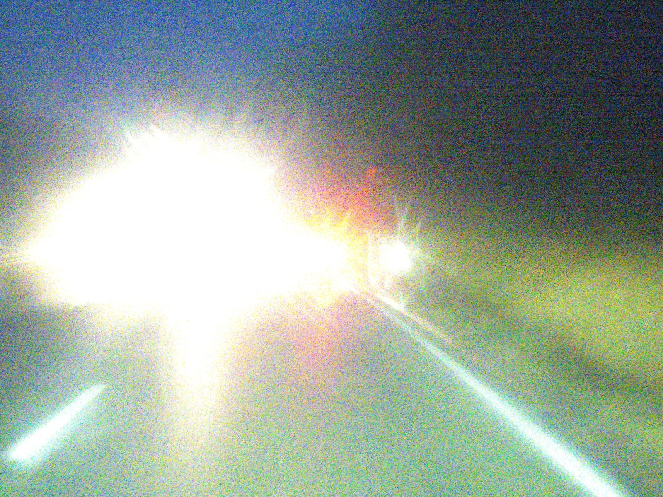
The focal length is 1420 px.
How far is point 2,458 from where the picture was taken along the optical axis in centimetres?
890

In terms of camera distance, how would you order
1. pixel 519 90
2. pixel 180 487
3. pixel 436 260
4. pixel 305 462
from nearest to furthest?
pixel 180 487 → pixel 305 462 → pixel 436 260 → pixel 519 90

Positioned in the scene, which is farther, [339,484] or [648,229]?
[648,229]

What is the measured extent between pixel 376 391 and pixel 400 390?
83 cm

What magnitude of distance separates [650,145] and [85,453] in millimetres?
20508

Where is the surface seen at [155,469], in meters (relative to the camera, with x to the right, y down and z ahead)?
(-1.09, 1.36, 8.76)

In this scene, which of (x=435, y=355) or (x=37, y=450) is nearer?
(x=37, y=450)

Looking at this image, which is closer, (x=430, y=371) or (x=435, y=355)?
(x=430, y=371)

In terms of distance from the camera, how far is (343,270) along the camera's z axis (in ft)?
83.1

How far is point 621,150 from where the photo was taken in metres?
28.2

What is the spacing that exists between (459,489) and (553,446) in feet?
6.46

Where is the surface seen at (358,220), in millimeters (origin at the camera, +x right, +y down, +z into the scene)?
(482, -489, 25205)

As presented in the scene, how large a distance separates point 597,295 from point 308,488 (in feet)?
36.7

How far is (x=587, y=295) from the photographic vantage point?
62.5 ft

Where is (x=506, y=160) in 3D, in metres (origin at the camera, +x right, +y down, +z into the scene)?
(5.63, -2.79, 45.61)

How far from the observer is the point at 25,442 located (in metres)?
9.55

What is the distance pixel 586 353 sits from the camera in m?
15.6

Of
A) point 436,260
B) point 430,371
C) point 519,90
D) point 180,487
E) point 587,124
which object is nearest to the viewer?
point 180,487

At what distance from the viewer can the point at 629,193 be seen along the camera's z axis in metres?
29.8

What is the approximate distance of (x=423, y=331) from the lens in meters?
20.2

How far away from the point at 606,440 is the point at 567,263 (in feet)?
49.2

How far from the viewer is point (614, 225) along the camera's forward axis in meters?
25.9

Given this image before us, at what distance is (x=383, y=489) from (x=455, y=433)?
7.71 feet
